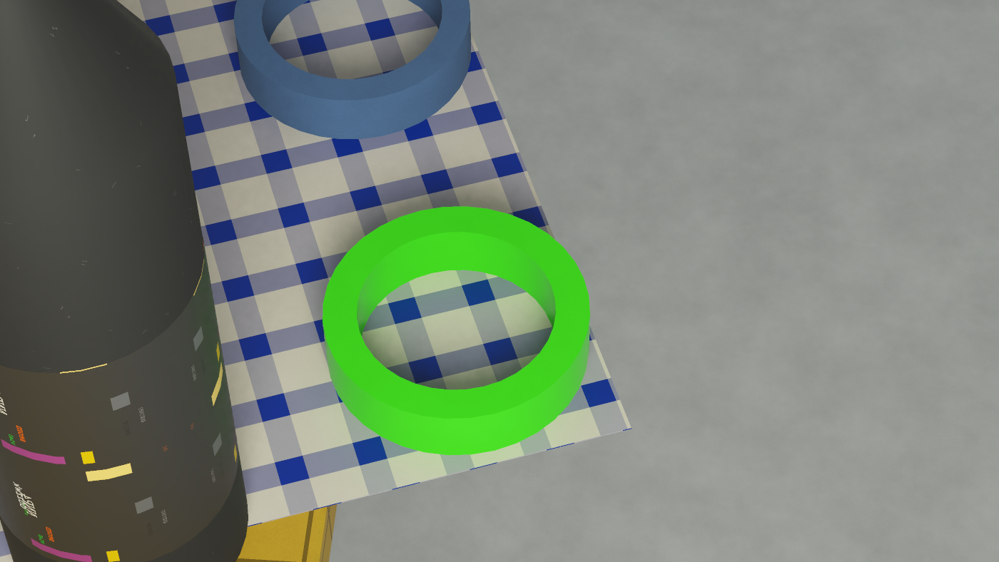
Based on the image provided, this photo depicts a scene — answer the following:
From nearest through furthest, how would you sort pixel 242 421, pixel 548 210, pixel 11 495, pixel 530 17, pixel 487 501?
pixel 11 495 < pixel 242 421 < pixel 487 501 < pixel 548 210 < pixel 530 17

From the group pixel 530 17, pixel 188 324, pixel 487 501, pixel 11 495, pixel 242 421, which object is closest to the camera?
pixel 188 324

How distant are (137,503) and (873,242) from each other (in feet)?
4.654

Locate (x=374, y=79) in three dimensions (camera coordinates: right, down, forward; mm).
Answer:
(-52, -83, 1009)

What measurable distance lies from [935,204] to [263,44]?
1.263m

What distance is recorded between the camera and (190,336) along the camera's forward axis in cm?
78.3

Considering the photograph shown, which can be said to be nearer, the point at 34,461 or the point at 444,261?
the point at 34,461

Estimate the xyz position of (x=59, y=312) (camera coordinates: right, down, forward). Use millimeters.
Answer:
(-132, 9, 733)

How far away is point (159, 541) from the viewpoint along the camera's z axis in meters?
0.842

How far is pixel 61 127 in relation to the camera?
27.11 inches

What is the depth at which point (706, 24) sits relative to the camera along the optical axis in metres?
2.327

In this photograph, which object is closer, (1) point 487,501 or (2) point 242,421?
(2) point 242,421

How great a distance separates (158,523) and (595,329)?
1.286 metres

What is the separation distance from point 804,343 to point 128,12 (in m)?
1.425

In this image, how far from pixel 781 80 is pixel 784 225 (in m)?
0.176

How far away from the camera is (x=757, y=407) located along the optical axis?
205.2 cm

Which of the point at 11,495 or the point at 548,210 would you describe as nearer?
the point at 11,495

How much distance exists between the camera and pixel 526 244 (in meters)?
0.953

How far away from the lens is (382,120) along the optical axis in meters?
1.014

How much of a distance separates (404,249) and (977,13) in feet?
4.856

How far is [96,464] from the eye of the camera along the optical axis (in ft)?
2.614

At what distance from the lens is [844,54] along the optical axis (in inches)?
90.59

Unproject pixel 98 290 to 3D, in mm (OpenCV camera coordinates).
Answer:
(-120, 3, 731)
